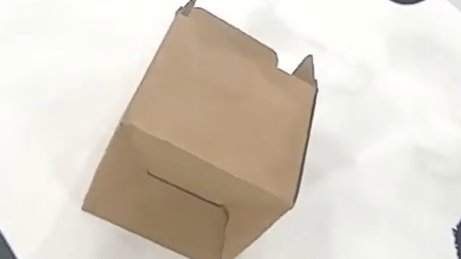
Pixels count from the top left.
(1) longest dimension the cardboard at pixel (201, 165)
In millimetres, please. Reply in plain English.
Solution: Approximately 115 millimeters.
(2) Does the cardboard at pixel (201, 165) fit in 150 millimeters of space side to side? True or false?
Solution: true
